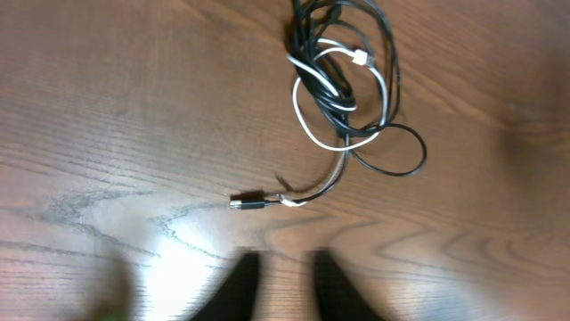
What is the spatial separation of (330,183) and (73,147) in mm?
283

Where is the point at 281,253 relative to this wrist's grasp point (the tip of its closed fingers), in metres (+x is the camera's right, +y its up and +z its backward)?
(-0.006, -0.087, -0.282)

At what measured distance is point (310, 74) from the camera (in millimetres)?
282

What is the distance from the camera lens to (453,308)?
21.03 inches

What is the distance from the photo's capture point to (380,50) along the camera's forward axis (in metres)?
0.36

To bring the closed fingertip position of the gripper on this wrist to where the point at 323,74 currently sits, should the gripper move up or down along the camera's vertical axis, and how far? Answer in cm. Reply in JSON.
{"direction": "up", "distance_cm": 11.7}

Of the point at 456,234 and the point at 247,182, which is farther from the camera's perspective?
the point at 456,234

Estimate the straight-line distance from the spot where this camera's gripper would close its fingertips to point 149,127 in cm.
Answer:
24.8

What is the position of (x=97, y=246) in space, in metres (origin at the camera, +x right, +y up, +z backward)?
(-0.197, -0.089, -0.297)

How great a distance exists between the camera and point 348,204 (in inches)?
15.65

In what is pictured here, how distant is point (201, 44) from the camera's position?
0.951 feet

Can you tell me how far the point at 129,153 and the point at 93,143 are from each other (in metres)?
0.03

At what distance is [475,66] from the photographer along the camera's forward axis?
1.392ft

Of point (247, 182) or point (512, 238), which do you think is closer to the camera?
point (247, 182)

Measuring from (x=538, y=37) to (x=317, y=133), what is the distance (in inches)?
16.18

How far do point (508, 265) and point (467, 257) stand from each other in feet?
0.44

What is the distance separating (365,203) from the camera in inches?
16.04

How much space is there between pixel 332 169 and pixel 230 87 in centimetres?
16.4

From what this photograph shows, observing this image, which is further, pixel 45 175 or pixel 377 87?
pixel 377 87

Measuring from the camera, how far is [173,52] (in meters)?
0.28

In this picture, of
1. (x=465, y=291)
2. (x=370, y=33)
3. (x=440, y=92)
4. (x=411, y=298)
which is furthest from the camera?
(x=465, y=291)

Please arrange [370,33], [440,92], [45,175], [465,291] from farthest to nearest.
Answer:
1. [465,291]
2. [440,92]
3. [370,33]
4. [45,175]

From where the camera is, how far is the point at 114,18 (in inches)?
10.23

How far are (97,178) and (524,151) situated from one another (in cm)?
64.9

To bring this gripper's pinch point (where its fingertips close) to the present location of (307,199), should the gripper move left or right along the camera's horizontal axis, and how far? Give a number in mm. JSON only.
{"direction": "right", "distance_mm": 26}

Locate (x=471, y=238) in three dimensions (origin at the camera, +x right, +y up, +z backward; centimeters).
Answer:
(32.7, -13.7, -50.9)

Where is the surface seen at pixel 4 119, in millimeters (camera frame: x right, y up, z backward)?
(-245, 36, -248)
